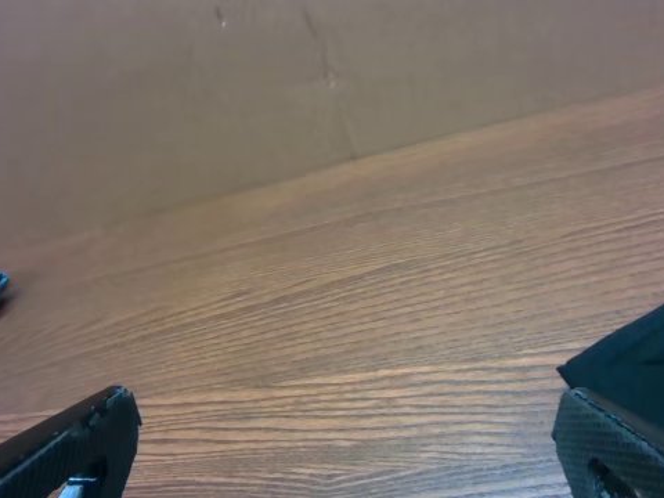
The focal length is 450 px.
[request] How far from the camera would you say pixel (574, 192) is? Tell me briefly.
[reply] I'd estimate 40.7 centimeters.
[request] is pixel (310, 381) more distant from the lens than pixel (114, 408)
[reply] Yes.
[request] Determine whether pixel (652, 228) is located at a distance greater than 19 centimeters from the camera.
[reply] Yes.
[request] Pixel (227, 428) closer than pixel (100, 64)?
[reply] Yes.
[request] How far from the camera would you say pixel (69, 80) is? Tell me briefly.
[reply] Estimated at 60.7 centimeters.
[request] Between pixel (114, 408) and pixel (227, 428), how far is it? Tell me briefly.
[reply] 25.6 centimeters or so.
[request] Compute the norm of the vector from pixel (652, 228) to pixel (574, 192). Tell me briefly.
[reply] The distance is about 8.1 centimeters.
